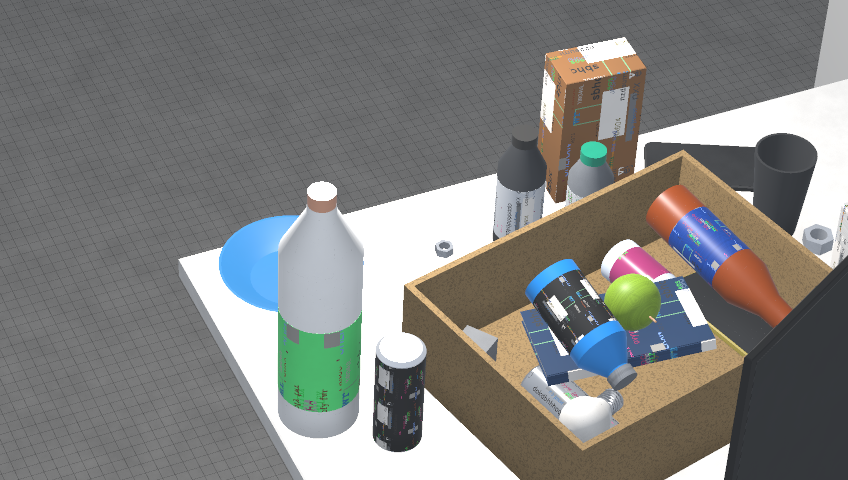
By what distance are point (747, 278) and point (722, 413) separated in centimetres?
17.2

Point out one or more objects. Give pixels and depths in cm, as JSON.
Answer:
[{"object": "nut", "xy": [822, 238], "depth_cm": 308.7}]

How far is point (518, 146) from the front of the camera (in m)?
2.964

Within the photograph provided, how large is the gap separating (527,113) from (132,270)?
73.0 cm

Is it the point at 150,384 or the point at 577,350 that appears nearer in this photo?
the point at 577,350

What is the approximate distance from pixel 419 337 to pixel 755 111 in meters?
0.648

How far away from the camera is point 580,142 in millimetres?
3069

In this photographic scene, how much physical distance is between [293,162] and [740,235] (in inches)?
52.07

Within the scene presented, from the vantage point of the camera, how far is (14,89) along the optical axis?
14.032ft

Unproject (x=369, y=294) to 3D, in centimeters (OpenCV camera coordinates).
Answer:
(-6.2, 6.2, 299.0)

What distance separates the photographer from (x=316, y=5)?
447.8 cm

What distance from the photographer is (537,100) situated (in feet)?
14.134

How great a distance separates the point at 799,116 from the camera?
128.43 inches

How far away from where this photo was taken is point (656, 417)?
2708mm

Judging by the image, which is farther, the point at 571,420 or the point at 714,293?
the point at 714,293

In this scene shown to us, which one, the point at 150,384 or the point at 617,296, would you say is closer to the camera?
the point at 617,296

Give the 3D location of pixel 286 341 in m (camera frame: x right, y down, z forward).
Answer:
(-0.143, 0.106, 2.745)

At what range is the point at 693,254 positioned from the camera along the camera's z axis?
2.919 meters
